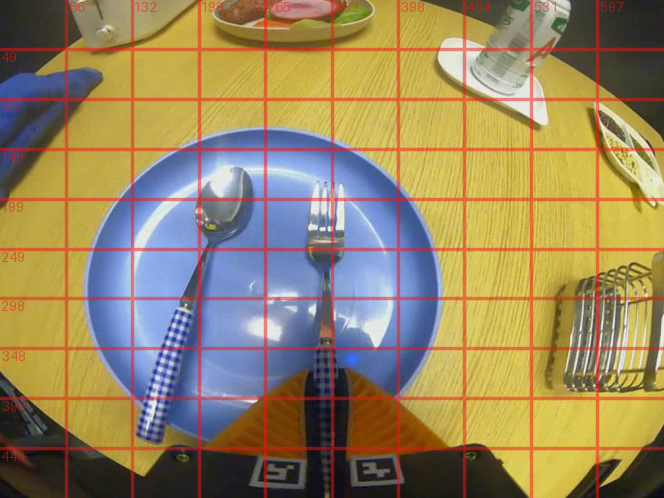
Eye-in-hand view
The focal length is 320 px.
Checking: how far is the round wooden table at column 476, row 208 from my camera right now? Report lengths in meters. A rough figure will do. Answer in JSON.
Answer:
{"result_m": 0.22}
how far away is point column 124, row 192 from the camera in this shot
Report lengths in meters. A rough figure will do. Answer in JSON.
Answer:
{"result_m": 0.16}
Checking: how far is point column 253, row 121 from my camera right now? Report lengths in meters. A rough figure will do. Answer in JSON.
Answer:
{"result_m": 0.23}
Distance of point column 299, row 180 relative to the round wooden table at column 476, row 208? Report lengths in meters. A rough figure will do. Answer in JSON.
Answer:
{"result_m": 0.14}
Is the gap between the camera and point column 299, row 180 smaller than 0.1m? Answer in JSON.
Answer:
{"result": false}
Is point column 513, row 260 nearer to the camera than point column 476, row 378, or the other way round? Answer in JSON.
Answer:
{"result": "point column 476, row 378"}
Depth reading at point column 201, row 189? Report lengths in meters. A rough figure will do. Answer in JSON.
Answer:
{"result_m": 0.19}
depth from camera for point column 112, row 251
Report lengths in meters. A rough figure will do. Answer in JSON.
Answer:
{"result_m": 0.16}
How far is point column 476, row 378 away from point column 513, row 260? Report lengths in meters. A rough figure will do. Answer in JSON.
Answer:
{"result_m": 0.10}
